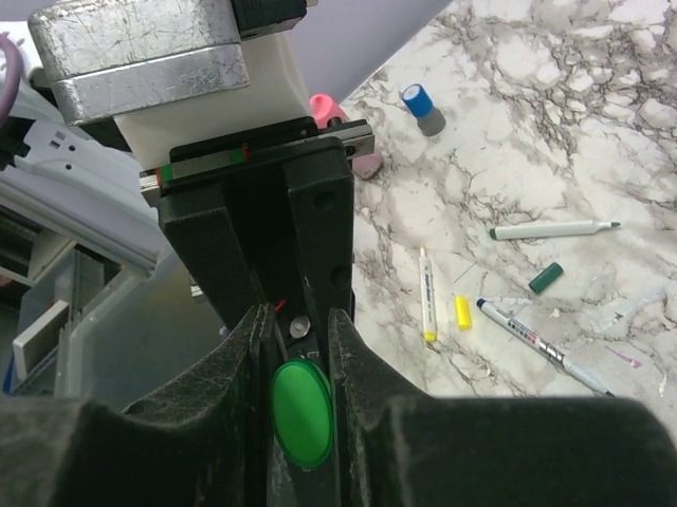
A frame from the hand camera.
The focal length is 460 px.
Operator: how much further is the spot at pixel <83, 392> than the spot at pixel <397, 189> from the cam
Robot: 7.9 in
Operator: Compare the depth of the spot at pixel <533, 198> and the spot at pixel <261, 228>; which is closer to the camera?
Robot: The spot at pixel <261, 228>
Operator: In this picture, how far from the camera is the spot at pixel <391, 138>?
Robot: 24.8 in
